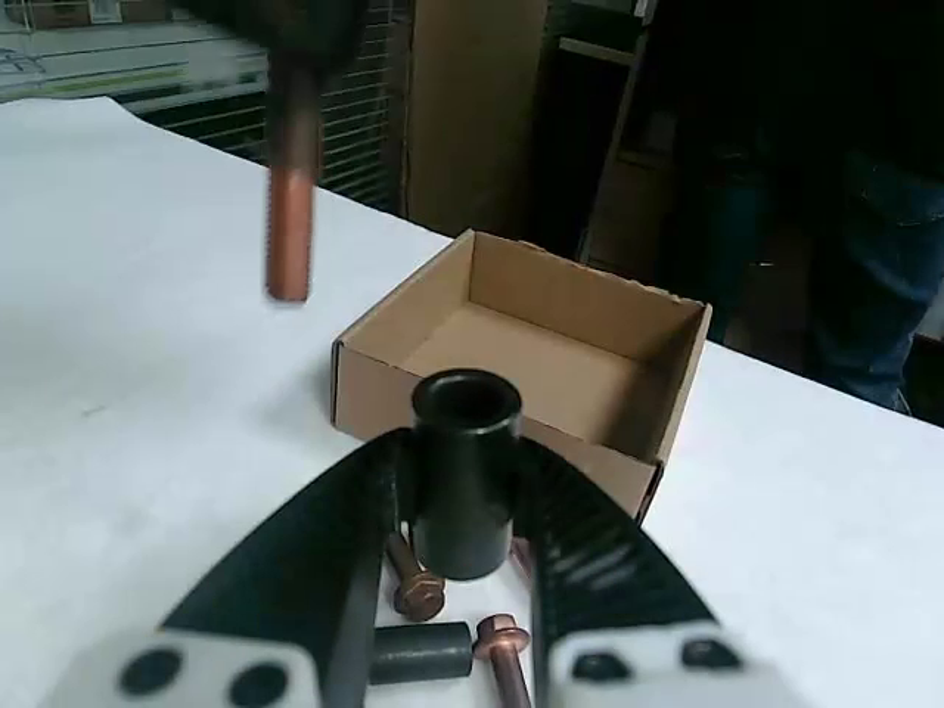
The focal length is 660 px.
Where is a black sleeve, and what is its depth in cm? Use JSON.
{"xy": [468, 444], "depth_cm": 12.1}
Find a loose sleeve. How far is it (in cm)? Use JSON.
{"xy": [421, 652], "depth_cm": 22.4}
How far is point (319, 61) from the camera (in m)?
0.127
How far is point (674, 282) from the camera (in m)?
1.004
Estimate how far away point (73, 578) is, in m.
0.242
